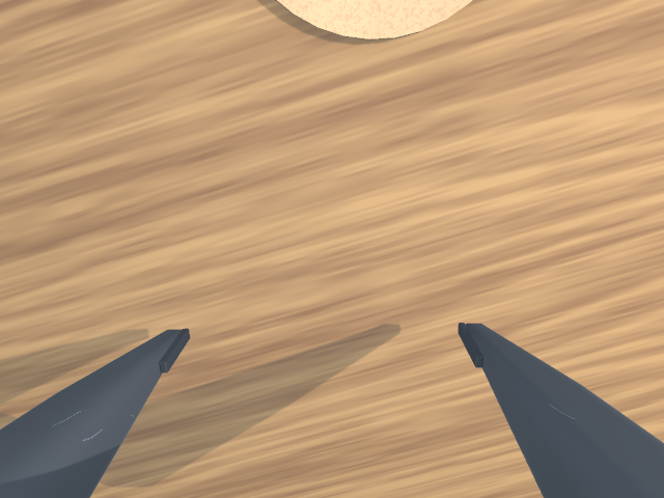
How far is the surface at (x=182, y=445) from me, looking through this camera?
~21.2 cm.
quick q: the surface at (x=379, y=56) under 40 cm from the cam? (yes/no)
Yes.
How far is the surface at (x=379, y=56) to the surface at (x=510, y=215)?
~8.1 cm.
